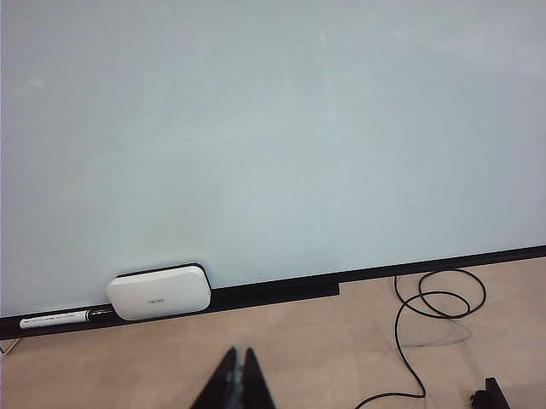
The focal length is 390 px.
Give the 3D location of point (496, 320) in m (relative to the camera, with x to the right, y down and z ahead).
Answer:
(0.685, 0.368, 1.219)

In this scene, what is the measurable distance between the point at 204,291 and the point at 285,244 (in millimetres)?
121

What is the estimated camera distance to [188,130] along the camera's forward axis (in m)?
0.425

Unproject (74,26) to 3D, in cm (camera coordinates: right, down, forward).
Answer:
(-20.0, -17.4, 38.2)

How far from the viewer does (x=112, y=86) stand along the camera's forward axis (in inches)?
16.04

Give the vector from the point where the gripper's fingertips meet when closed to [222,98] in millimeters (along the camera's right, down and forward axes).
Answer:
(-49, -147, 311)

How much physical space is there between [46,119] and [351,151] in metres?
0.336

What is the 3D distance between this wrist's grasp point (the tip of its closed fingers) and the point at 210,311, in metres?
0.429

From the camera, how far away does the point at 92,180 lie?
0.459 meters

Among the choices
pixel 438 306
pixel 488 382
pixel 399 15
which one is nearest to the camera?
pixel 399 15

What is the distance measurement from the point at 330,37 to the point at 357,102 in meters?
0.070

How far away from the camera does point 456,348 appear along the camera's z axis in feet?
3.808

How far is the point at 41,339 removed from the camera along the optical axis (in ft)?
5.470

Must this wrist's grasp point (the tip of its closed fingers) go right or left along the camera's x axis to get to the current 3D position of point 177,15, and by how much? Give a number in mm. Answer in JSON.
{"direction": "left", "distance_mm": 88}

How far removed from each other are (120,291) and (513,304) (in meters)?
1.245

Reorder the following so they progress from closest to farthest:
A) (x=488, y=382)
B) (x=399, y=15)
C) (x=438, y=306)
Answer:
(x=399, y=15) < (x=488, y=382) < (x=438, y=306)

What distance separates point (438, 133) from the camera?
410 millimetres

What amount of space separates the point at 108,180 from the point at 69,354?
4.556 ft

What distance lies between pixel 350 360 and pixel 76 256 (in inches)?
37.37

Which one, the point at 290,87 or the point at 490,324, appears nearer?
the point at 290,87

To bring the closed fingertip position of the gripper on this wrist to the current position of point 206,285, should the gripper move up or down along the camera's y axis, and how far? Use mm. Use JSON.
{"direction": "down", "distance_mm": 67}

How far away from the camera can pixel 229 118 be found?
0.416m

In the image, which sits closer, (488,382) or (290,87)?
(290,87)

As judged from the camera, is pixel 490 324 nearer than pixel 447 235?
No

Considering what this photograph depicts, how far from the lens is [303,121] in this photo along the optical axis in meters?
0.413

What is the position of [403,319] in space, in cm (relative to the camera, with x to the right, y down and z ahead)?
(42.3, 39.2, 130.6)

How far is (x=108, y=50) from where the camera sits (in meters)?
0.391
